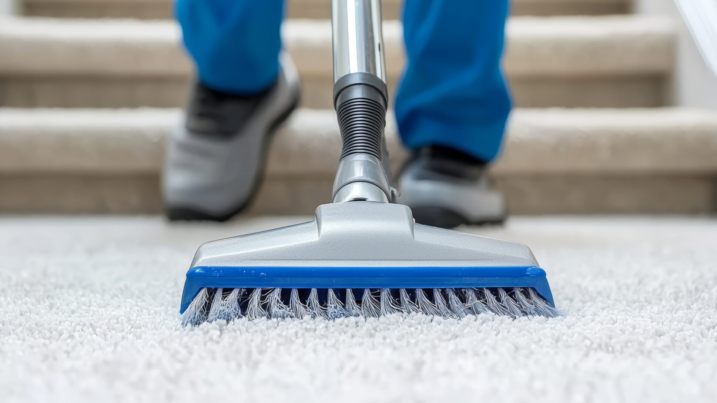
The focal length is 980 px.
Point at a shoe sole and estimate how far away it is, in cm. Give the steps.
Pixel: (254, 189)
Endpoints: (192, 221), (300, 92)
Span in the image = sqrt((300 - 192)**2 + (221 - 92)**2) = 168 px
Physical span ~ 18.6 cm
Distance = focal length * physical span / span in the image = 980 * 18.6 / 168 = 108.5 cm
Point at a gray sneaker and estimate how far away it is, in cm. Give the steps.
Pixel: (224, 149)
Endpoints: (169, 219), (289, 56)
Span in the image = sqrt((289 - 169)**2 + (219 - 56)**2) = 202 px
Physical span ~ 22.5 cm
Distance = focal length * physical span / span in the image = 980 * 22.5 / 202 = 109.2 cm
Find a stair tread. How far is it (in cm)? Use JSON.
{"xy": [323, 141], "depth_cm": 116.0}
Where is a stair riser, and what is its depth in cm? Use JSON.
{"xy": [321, 192], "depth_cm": 117.3}
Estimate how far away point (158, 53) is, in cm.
129.6
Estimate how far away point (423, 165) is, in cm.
100.6
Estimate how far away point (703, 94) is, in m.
1.23
